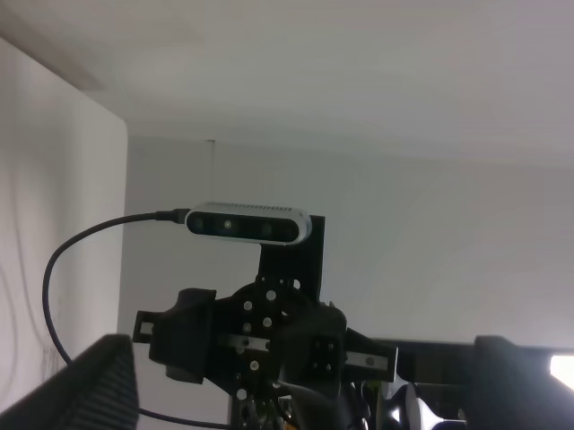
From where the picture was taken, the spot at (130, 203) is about 0.949 m away.
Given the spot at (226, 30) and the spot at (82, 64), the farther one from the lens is the spot at (82, 64).
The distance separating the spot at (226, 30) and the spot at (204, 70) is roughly 0.107 m.
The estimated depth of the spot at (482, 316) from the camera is 1.009 m.
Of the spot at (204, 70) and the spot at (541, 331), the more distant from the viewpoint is the spot at (541, 331).
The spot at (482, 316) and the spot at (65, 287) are 0.727 m apart.
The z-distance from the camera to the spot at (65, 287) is 0.625 m.
